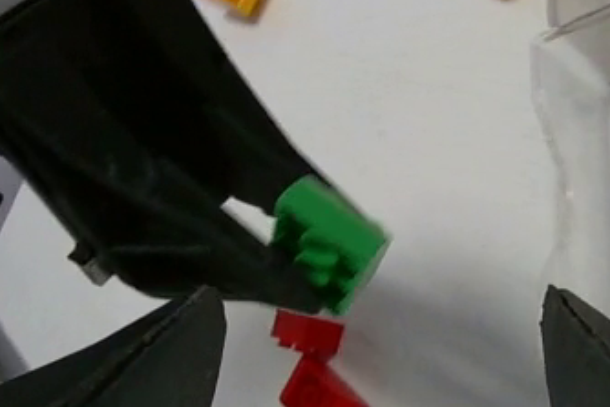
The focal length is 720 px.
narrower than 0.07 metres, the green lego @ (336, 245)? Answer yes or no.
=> yes
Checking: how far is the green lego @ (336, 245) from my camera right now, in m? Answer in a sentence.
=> The range from the camera to the green lego @ (336, 245) is 0.210 metres.
